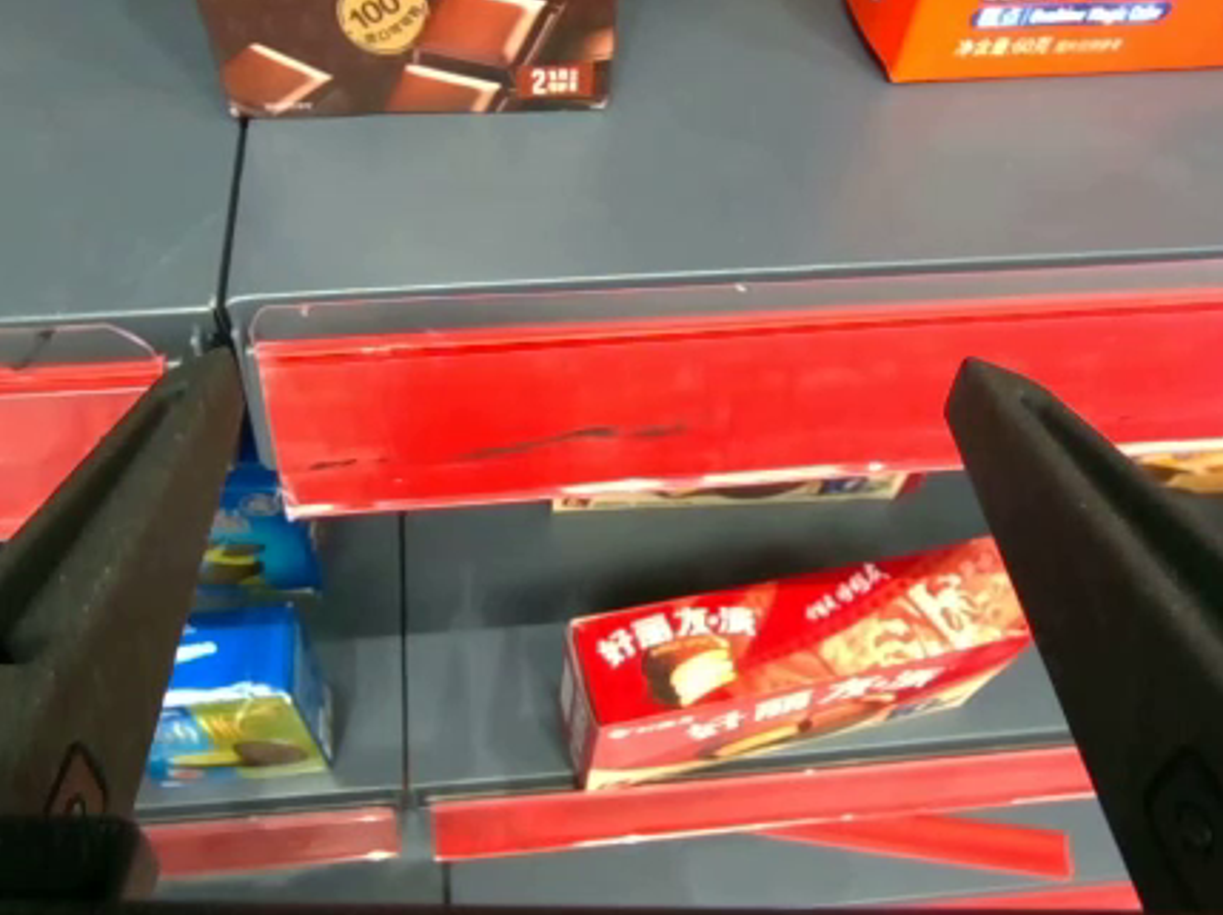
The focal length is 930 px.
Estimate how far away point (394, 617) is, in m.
0.572
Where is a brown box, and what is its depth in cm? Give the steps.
Pixel: (389, 4)
Opposite edges: (203, 8), (614, 8)
Size in the image = 614 − 203 = 411 px
Actual size ≈ 8.9 cm
Depth = focal length × actual size / size in the image = 930 × 8.9 / 411 = 20.1 cm
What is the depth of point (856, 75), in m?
0.233
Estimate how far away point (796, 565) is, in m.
0.590
